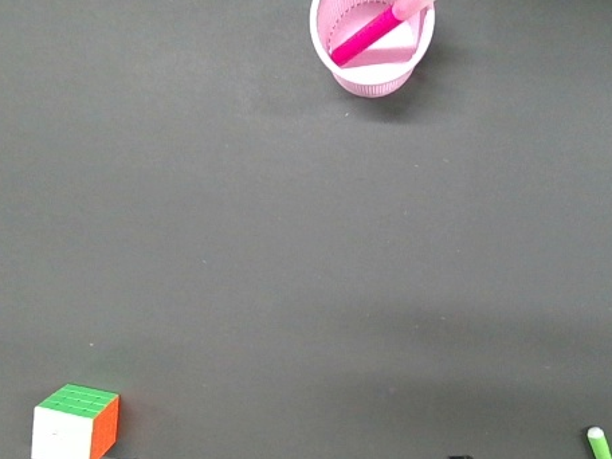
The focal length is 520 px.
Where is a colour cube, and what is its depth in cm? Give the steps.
Location: (75, 426)
Endpoints: (32, 421), (117, 432)
Span in the image = √((117 - 32)² + (432 - 421)²) = 86 px
True span ≈ 8.6 cm
Depth = focal length · true span / span in the image = 520 · 8.6 / 86 = 52.0 cm
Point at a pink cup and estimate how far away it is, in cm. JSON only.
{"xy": [372, 82], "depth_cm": 39.0}
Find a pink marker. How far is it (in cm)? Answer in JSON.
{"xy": [367, 34], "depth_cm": 40.5}
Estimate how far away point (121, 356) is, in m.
0.553
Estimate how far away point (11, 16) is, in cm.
48.4
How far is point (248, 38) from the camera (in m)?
0.473
